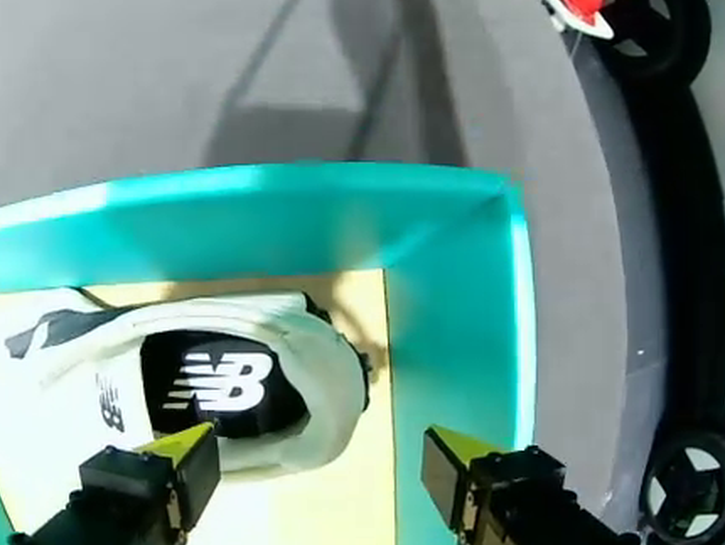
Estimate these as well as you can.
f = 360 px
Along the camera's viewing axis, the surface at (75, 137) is 19.4 cm out.
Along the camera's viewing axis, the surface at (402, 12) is 27.4 cm out.
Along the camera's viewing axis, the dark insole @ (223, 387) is 16.0 cm out.
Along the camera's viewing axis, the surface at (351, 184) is 9.7 cm out.
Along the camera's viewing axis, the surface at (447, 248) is 15.4 cm out.
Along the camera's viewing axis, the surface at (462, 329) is 14.5 cm out.
